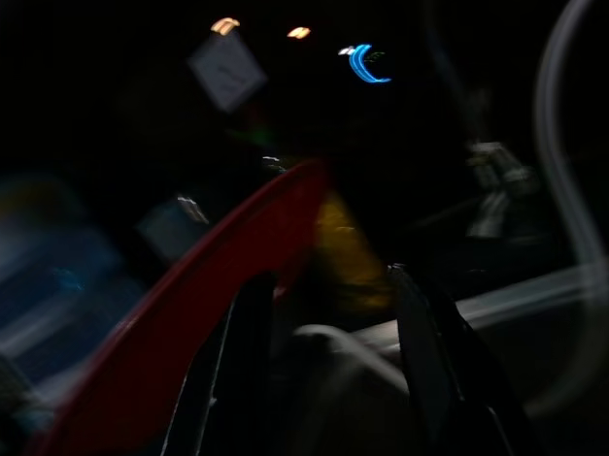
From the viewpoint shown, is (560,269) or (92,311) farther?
(92,311)

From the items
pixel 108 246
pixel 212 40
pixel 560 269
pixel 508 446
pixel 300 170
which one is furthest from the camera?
pixel 108 246

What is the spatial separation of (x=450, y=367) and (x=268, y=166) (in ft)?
1.536

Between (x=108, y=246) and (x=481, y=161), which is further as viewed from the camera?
(x=108, y=246)

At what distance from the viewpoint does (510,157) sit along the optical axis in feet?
1.258

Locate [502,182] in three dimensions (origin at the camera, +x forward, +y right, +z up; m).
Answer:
(0.387, 0.194, 0.044)

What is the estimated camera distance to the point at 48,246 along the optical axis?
54.3 cm

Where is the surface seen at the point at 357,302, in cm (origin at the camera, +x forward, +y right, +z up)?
(50.3, 6.7, -9.4)

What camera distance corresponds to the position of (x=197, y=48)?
0.507 metres

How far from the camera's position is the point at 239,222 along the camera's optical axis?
17.4 cm

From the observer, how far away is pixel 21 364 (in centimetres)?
54.5

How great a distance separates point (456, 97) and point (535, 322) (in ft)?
0.775

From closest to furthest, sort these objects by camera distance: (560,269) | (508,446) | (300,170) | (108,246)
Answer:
(508,446) → (300,170) → (560,269) → (108,246)

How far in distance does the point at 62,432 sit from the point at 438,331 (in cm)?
12.6

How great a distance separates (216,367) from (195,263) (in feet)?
0.281

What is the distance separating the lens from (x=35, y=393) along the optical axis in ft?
1.835

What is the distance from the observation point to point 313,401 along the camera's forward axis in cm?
43.1

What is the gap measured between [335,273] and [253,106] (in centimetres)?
23.9

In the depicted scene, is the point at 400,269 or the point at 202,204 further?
the point at 202,204

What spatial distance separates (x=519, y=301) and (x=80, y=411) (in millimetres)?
371

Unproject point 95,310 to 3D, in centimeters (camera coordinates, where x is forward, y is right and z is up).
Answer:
(58.1, -30.9, -12.3)

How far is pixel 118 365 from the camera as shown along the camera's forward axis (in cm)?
13.6

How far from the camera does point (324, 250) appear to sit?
19.67 inches
